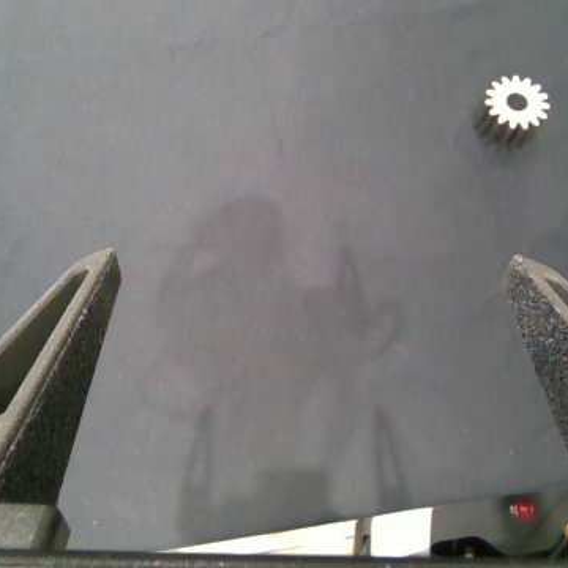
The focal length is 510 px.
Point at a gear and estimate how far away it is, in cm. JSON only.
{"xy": [513, 109], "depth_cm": 35.0}
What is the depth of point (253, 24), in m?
0.40
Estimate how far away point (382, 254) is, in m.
0.34
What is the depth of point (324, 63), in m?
0.39
